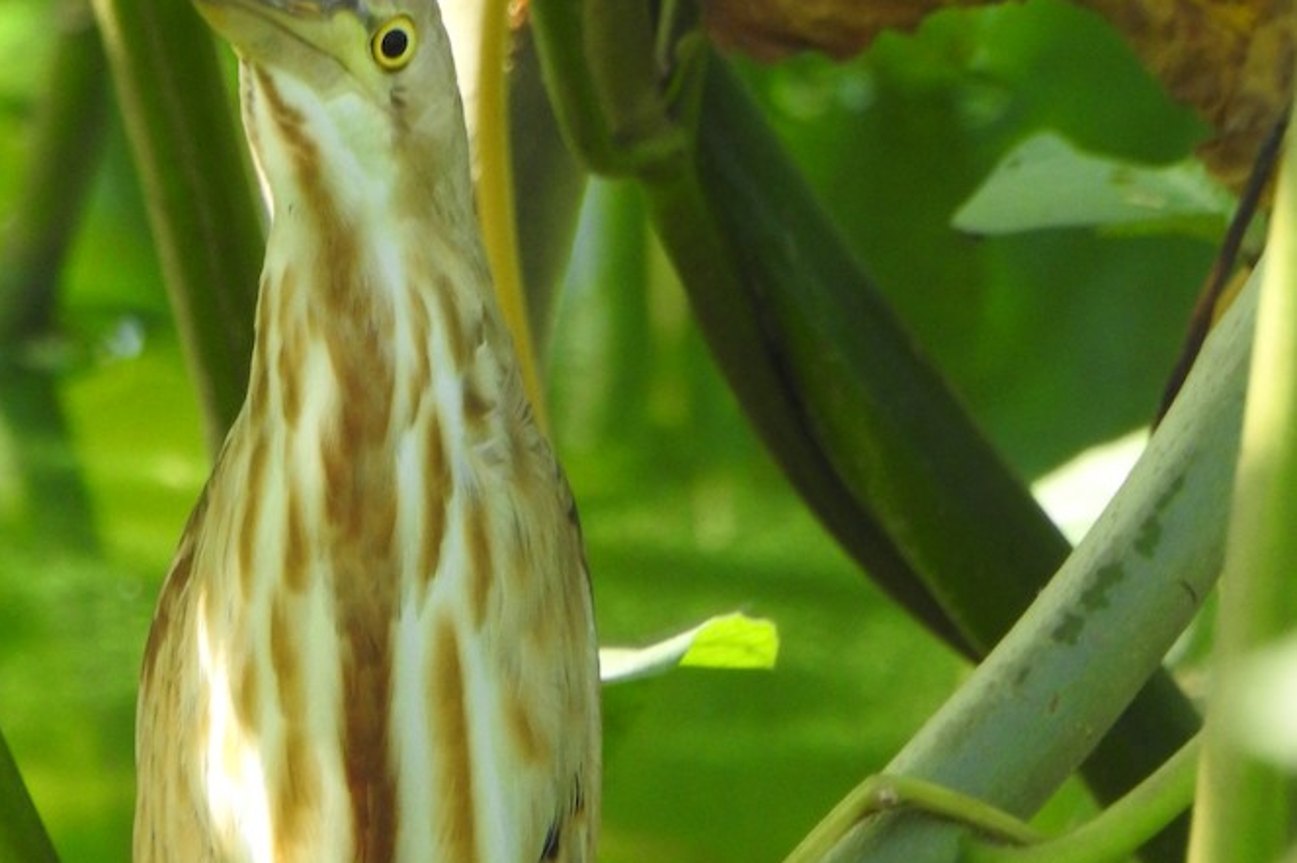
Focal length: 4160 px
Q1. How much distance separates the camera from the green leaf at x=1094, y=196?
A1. 22 in.

